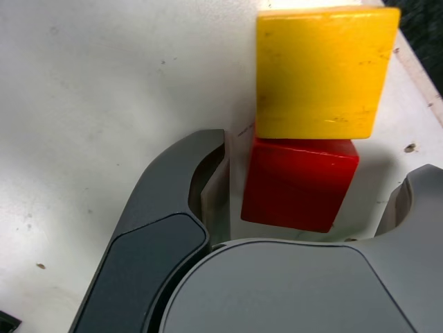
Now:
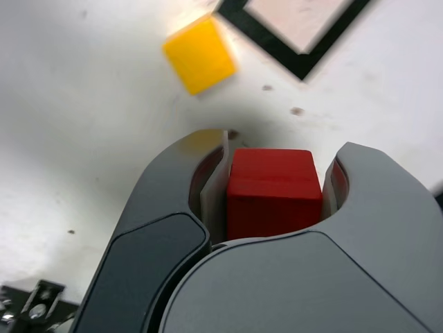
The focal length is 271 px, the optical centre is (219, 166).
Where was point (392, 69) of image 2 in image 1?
out of view
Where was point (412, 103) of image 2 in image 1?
out of view
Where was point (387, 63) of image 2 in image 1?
out of view
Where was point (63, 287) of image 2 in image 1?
[20, 322]
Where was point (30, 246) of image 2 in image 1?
out of view
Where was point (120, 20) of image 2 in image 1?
out of view
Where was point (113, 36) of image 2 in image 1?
out of view
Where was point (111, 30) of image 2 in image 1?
out of view
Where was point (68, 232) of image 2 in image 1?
[37, 265]
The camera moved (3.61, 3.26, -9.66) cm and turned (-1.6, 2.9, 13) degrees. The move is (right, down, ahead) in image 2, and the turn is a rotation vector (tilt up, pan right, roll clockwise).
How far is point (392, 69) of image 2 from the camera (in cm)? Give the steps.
Match in image 1: out of view, so can't triangulate
Depth: about 23.0 cm
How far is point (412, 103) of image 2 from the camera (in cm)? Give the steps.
Match in image 1: out of view, so can't triangulate
Depth: about 24.9 cm
